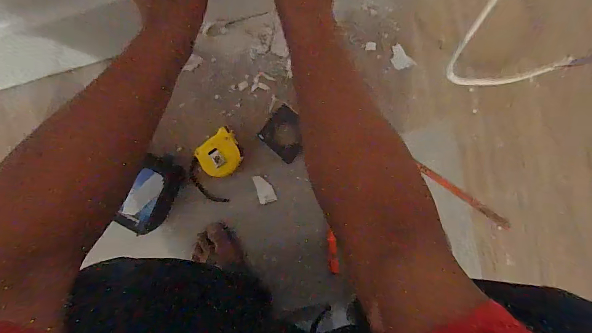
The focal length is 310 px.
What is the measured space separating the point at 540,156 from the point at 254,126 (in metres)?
0.525

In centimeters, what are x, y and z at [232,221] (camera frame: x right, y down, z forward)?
(-13.0, 11.0, 61.2)

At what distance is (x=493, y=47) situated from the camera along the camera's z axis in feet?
1.722

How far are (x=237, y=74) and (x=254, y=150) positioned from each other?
146 millimetres

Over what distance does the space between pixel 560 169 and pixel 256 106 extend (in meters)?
0.566

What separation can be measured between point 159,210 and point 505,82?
0.656 m

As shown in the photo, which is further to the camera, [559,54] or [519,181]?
[519,181]

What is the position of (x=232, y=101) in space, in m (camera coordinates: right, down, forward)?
(-0.123, -0.123, 0.578)

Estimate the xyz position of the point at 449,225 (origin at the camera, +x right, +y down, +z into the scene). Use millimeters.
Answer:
(290, 112, 589)

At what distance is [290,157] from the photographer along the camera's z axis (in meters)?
0.593

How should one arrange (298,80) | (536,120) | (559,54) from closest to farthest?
1. (298,80)
2. (559,54)
3. (536,120)

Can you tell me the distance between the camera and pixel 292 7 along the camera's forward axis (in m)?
0.291

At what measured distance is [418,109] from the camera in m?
0.567

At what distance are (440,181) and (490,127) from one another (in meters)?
0.130

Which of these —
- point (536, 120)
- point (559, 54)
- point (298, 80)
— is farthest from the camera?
point (536, 120)

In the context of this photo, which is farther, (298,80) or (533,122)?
(533,122)

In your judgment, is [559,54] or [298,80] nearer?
[298,80]

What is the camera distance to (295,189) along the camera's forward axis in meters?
0.596

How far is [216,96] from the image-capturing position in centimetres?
57.0

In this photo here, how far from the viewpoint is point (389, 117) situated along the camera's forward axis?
0.572 metres

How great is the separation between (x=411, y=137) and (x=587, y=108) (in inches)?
11.48

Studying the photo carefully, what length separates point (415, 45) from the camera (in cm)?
55.2

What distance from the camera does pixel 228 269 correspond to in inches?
23.71
